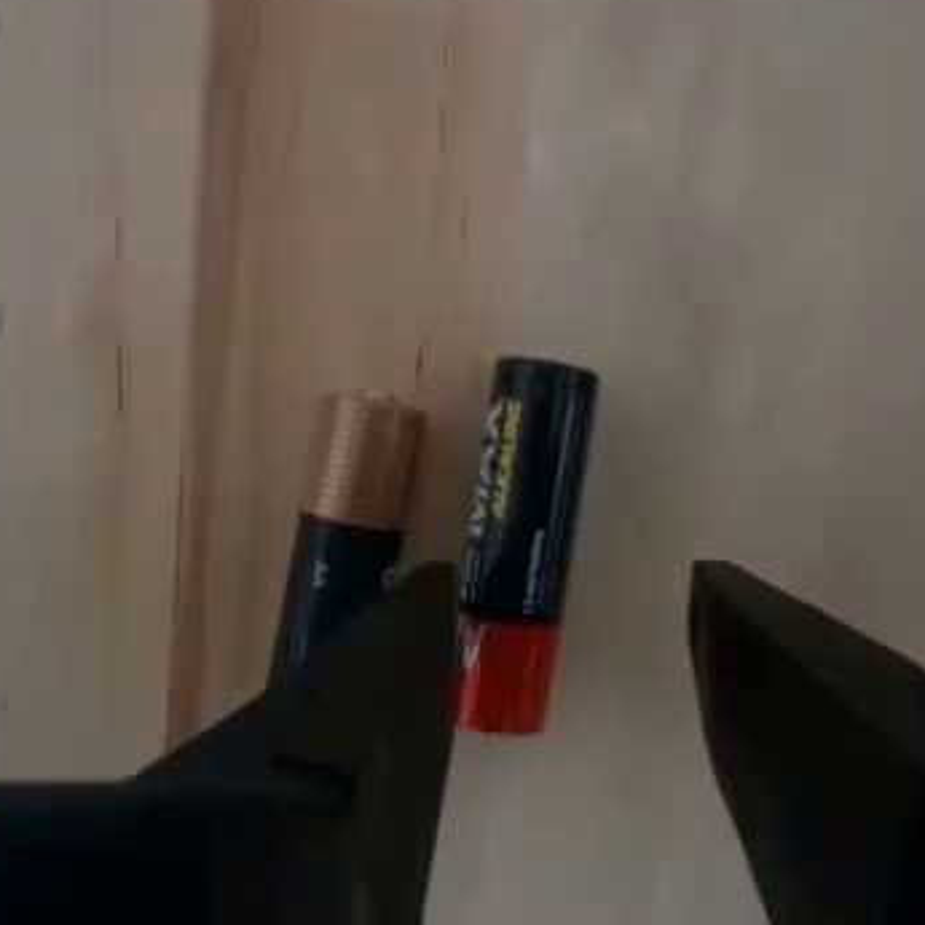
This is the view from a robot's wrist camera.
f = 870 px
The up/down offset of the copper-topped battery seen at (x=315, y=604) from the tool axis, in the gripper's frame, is 0.1 inches down.
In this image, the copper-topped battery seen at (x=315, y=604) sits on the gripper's left.
